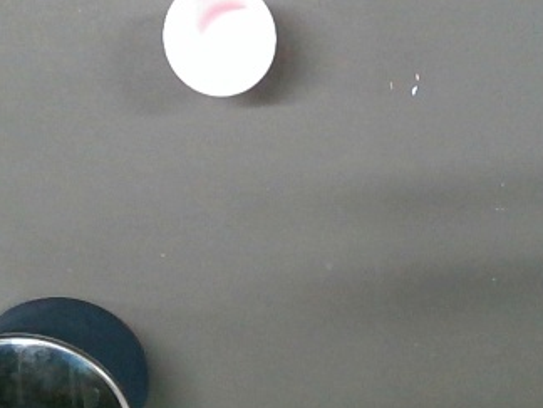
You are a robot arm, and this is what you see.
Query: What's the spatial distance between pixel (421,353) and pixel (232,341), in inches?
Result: 6.9 inches
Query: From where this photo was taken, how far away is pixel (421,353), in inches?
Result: 23.2 inches
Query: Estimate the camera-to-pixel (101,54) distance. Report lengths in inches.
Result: 20.7 inches
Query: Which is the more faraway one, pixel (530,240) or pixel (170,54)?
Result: Pixel (530,240)
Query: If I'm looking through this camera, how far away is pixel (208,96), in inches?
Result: 21.0 inches
